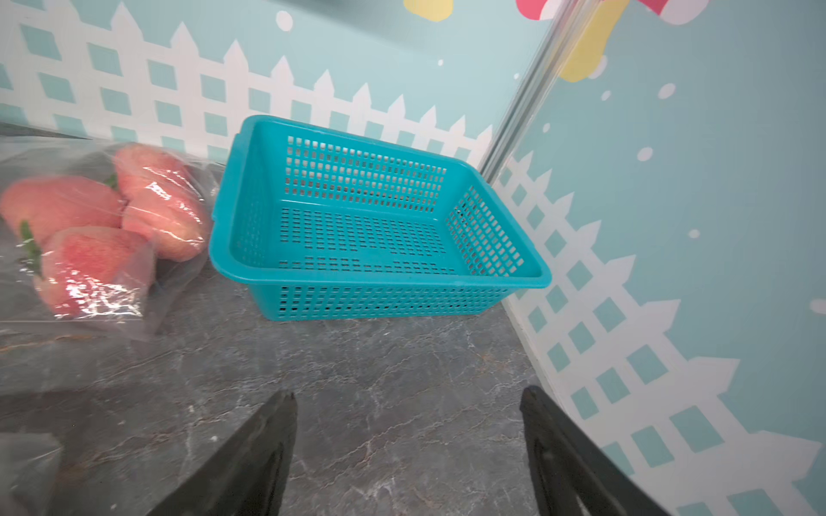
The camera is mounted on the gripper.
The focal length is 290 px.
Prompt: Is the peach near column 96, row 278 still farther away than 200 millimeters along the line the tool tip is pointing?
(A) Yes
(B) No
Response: B

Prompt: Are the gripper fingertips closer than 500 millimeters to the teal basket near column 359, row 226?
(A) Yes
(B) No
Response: A

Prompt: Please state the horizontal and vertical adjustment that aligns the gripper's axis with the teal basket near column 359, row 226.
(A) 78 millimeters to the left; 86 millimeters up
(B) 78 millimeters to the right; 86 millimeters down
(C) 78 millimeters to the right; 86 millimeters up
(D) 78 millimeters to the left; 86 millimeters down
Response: D

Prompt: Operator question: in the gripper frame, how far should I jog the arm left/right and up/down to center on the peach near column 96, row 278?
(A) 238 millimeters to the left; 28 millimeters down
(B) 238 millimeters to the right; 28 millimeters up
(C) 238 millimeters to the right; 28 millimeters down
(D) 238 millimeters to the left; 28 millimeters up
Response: A

